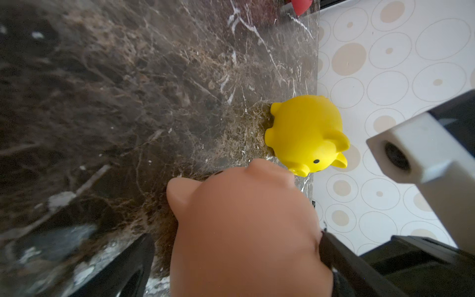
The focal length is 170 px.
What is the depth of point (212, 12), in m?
0.159
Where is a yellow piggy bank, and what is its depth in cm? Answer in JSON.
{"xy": [305, 137], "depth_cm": 22.2}
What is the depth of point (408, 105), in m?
0.530
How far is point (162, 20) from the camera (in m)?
0.119
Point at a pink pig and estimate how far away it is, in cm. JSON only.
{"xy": [248, 238], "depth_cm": 8.0}
